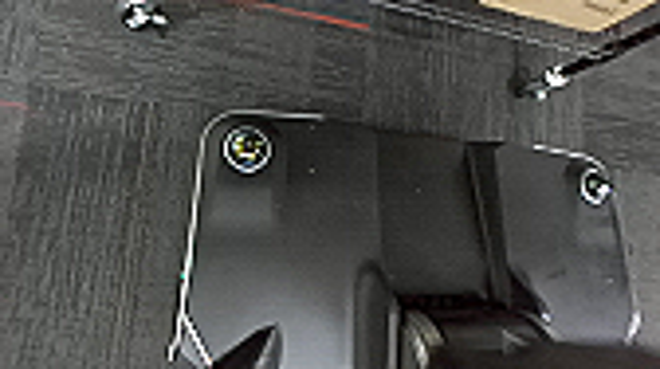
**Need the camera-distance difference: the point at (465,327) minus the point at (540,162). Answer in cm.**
-17.4 centimeters

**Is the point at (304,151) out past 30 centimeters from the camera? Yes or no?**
yes

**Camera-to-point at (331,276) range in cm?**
42.3 centimeters

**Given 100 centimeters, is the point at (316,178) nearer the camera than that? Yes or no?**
yes

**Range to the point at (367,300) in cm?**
41.8 centimeters

